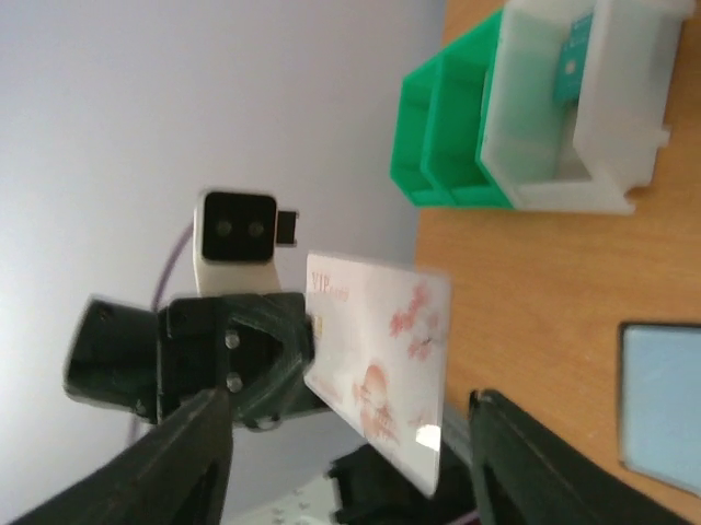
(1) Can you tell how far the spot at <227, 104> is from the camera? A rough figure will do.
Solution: 67cm
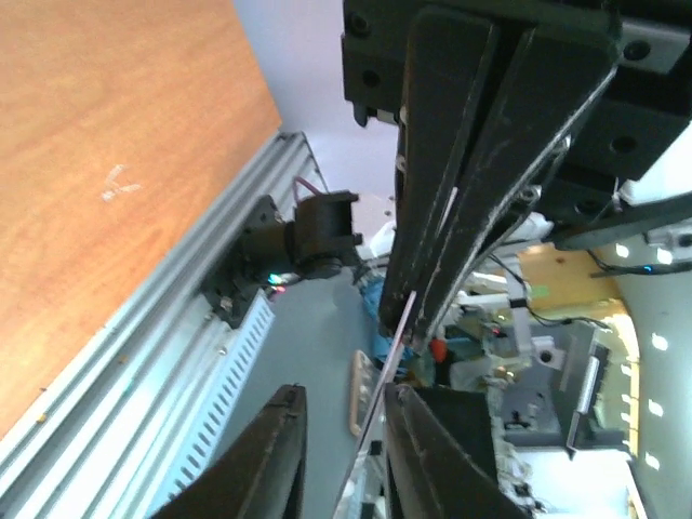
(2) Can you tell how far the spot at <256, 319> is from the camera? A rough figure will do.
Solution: 51cm
